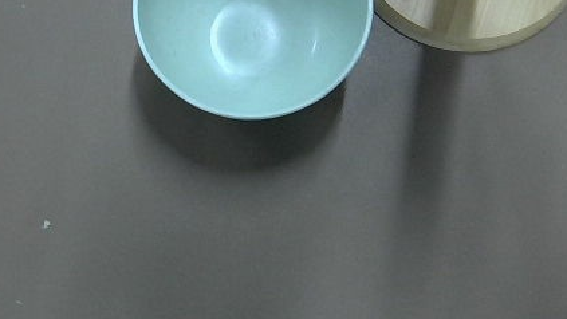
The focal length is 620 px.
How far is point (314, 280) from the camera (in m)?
0.366
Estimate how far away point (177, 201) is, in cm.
38.1
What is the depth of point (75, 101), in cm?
39.9
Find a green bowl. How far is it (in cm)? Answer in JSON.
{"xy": [252, 4], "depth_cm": 39.4}
